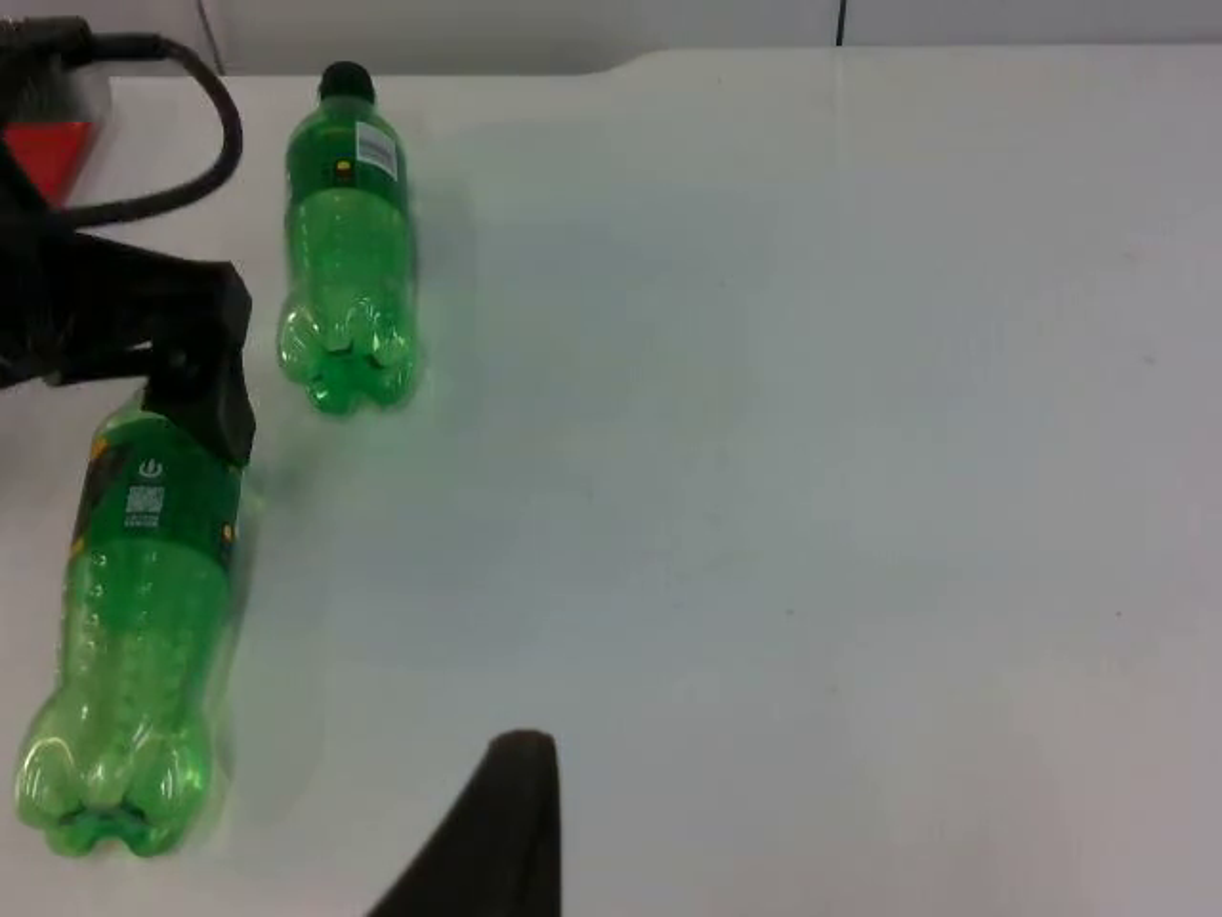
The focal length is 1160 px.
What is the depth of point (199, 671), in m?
0.422
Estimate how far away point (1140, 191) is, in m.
0.634
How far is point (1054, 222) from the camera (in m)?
0.619
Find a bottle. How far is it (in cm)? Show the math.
Location: (346, 348)
Edges: (287, 237), (413, 237)
Size in the image = 413 - 287 = 126 px
True size: about 6.0 cm
Distance from the camera = focal length * true size / size in the image = 1160 * 6.0 / 126 = 55.2 cm
